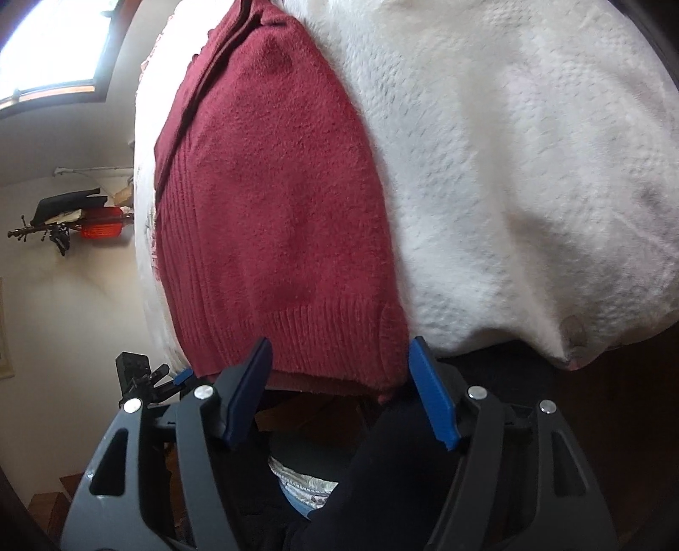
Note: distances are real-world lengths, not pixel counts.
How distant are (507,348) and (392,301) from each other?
0.06m

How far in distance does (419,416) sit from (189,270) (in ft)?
1.09

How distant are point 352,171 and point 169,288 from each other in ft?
1.39

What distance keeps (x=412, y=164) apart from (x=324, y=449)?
0.42 meters

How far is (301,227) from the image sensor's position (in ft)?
0.56

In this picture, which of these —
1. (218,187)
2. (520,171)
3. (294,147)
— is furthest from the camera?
(218,187)

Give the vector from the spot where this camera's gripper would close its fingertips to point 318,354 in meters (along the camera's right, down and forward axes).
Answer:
(-0.015, 0.012, 0.037)

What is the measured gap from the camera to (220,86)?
0.22m

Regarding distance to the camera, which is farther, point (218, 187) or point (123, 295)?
point (123, 295)

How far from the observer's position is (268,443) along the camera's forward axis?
0.43 meters

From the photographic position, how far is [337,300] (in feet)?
0.49

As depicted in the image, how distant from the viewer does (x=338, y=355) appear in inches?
6.06

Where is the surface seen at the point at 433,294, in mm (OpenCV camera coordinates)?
(43, 7, 116)

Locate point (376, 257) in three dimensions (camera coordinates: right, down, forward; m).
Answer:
(0.018, -0.011, 0.131)

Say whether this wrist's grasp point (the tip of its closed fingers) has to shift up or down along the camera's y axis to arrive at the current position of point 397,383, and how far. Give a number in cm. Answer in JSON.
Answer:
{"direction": "down", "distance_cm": 2.1}

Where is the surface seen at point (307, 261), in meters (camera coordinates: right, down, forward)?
(-0.021, -0.012, 0.169)

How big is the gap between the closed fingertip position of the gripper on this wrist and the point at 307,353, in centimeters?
5.3

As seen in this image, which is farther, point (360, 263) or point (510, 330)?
point (360, 263)

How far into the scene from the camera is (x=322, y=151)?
0.490 feet

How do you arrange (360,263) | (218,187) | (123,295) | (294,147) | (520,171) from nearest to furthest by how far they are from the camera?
1. (520,171)
2. (360,263)
3. (294,147)
4. (218,187)
5. (123,295)

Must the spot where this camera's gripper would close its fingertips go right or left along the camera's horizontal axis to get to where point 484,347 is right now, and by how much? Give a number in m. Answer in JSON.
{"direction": "right", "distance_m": 0.067}

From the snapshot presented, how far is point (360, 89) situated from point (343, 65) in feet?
0.09

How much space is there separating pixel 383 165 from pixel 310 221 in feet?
0.20

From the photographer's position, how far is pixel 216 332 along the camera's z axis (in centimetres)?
28.3

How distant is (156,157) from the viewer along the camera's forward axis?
442 millimetres

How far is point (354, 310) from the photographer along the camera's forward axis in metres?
0.14

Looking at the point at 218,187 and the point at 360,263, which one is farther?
the point at 218,187
